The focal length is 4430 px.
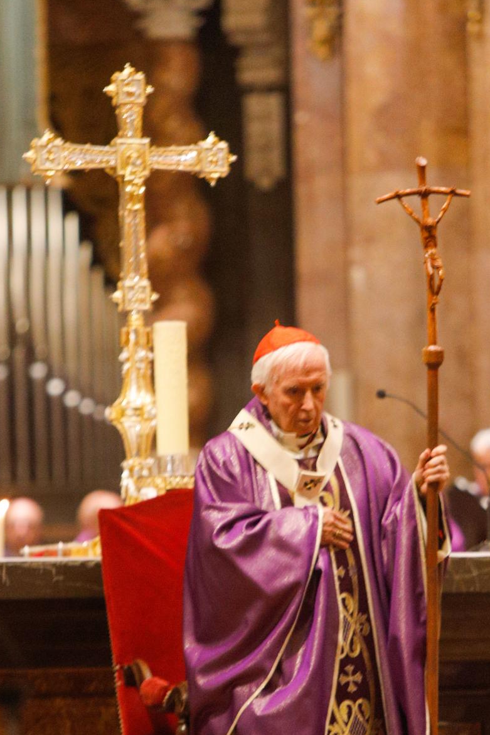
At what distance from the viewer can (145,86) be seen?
42.4 ft

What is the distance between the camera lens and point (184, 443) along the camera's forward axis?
472 inches

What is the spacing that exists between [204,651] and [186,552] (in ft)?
2.41

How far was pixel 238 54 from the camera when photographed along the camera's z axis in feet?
71.9

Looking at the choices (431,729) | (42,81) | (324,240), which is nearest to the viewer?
(431,729)

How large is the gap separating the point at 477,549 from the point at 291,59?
9117 mm

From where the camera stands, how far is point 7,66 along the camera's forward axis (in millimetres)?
17074

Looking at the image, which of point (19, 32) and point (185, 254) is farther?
point (185, 254)

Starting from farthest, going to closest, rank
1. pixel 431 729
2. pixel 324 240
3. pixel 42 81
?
pixel 324 240 → pixel 42 81 → pixel 431 729

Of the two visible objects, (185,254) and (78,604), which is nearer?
(78,604)

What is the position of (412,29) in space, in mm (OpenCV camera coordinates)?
(712, -1439, 18874)

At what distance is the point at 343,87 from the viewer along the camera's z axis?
19715mm

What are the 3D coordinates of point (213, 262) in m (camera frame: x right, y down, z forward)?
(-0.15, -0.52, 21.89)

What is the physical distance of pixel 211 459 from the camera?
11123 millimetres

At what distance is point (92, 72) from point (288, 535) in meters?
11.9

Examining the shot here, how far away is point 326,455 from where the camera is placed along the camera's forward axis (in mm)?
11255

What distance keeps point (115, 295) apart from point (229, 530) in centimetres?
186

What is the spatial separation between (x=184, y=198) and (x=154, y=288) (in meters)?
0.47

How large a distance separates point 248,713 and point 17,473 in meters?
11.7

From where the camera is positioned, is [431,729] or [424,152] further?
[424,152]

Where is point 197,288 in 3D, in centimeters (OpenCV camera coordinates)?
(-23, -38, 2134)

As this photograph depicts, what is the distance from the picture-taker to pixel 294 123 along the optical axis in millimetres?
20494

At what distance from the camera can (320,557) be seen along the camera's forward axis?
10805 mm
